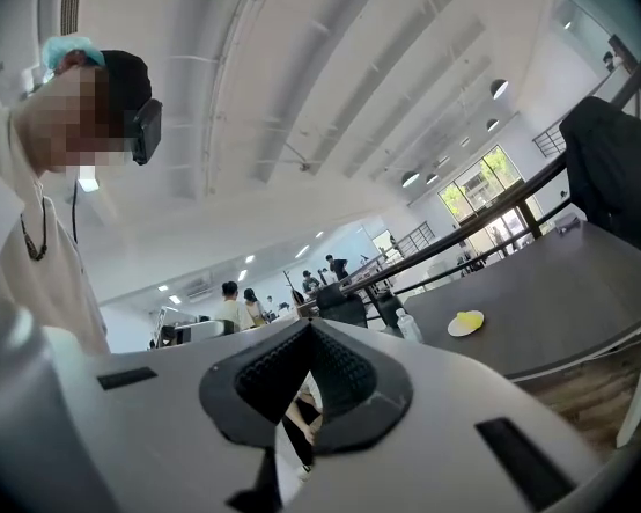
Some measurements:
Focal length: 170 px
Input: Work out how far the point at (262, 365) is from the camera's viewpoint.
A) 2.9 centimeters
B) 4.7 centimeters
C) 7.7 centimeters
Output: C
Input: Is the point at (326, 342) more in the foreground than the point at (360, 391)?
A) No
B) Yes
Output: A
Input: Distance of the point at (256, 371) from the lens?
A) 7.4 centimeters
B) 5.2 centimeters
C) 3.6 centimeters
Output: A
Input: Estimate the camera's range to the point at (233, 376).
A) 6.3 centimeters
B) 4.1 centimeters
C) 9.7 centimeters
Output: A
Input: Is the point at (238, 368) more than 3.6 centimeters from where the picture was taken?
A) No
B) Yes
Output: B
